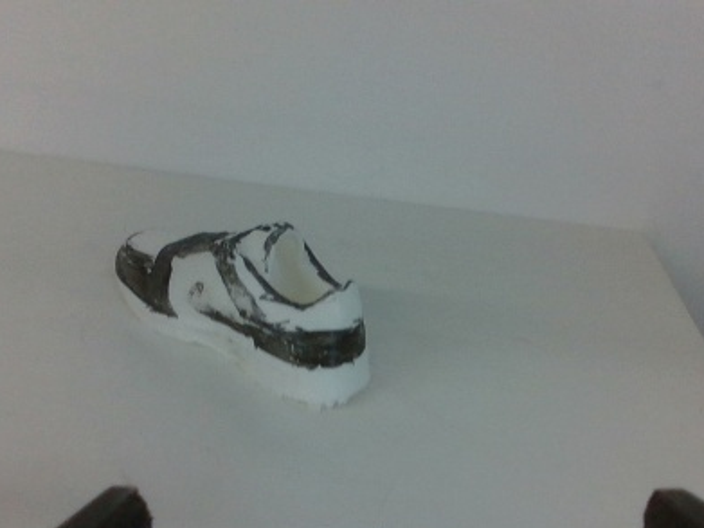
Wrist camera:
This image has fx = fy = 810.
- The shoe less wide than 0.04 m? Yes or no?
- No
